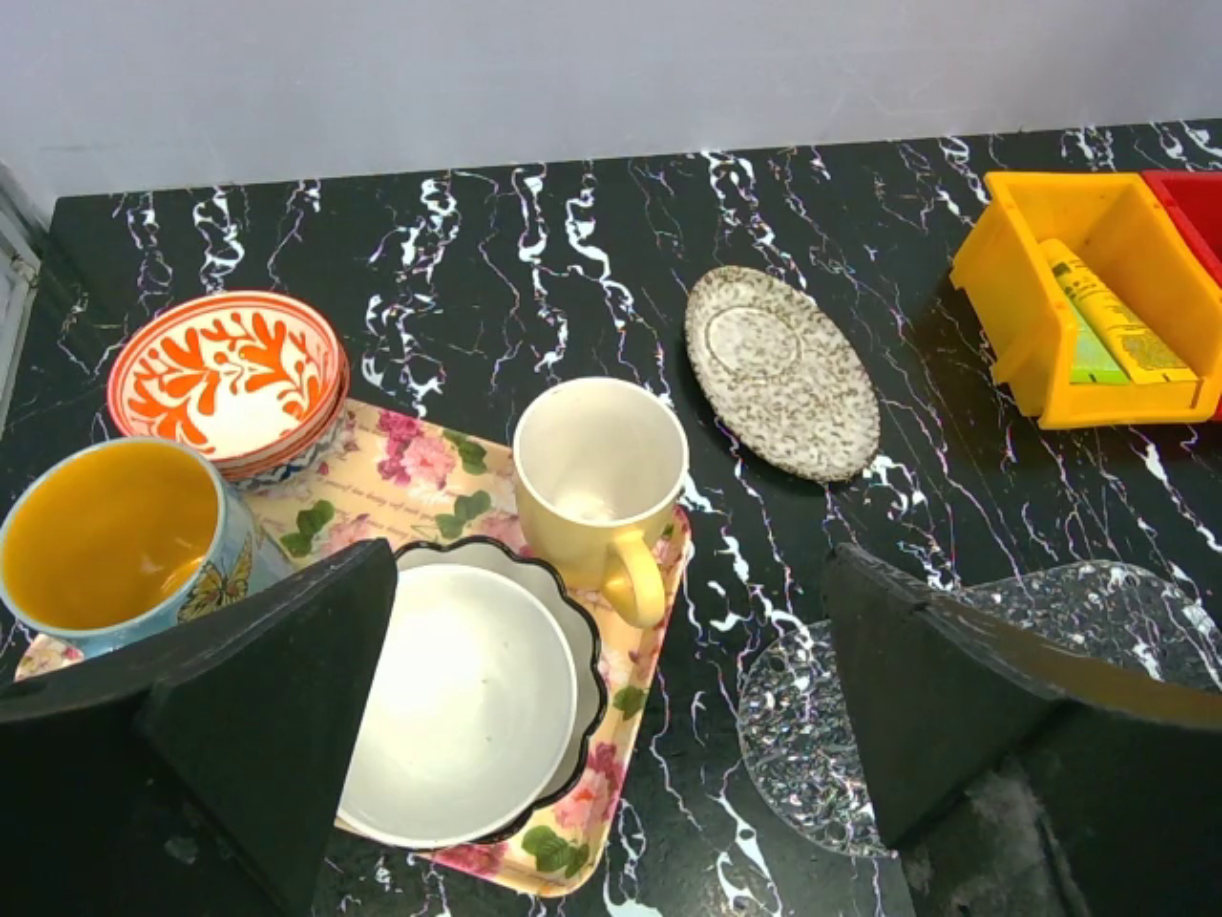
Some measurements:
**Question:** What is the depth value of the blue cup @ <128, 543>?
**Answer:** Approximately 34.0 cm

**Question:** What is the true length of the round dish @ <783, 377>, not its size in pixels?
**Answer:** Approximately 17.0 cm

**Question:** ok so the white bowl @ <464, 734> and the floral tray @ <401, 478>, which one is further away from the camera in this shot
**Answer:** The floral tray

**Question:** Estimate the real-world distance between the blue cup @ <128, 543> and the orange patterned bowl @ <235, 377>.
**Answer:** Approximately 12.6 cm

**Question:** What distance is the orange patterned bowl @ <235, 377> from the camera at?
**Answer:** Approximately 43.1 cm

